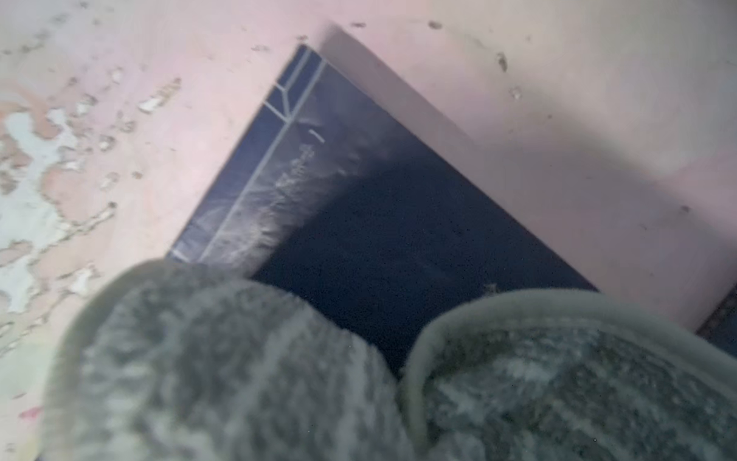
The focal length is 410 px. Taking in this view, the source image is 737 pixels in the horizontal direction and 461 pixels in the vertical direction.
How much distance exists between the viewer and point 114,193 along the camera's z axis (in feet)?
0.472

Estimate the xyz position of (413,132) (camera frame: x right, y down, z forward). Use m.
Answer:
(0.014, -0.027, 0.120)

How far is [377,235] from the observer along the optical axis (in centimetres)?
11.6

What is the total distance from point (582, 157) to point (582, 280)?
1.28 inches

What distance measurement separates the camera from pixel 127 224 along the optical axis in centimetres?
14.4

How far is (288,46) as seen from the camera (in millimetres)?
126

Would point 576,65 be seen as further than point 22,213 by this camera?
No

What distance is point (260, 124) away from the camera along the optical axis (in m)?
0.124

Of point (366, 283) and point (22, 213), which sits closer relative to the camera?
point (366, 283)

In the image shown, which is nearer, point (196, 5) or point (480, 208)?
point (480, 208)

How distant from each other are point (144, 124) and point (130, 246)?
1.49 inches

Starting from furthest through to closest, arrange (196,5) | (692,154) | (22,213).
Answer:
(22,213)
(196,5)
(692,154)

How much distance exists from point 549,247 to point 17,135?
17.8 centimetres

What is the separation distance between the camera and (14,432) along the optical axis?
0.535ft

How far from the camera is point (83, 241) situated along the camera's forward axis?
14.8 cm

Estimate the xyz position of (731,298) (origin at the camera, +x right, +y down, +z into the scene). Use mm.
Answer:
(100, 17, 104)

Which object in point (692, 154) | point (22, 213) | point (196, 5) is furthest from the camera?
point (22, 213)

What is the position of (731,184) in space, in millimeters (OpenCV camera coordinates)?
(99, -12, 103)

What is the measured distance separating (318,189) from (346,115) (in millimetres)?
21

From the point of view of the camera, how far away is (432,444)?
0.263 ft

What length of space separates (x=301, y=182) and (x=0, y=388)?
13.6 cm

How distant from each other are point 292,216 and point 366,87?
0.138 feet

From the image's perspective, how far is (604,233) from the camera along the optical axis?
0.111m
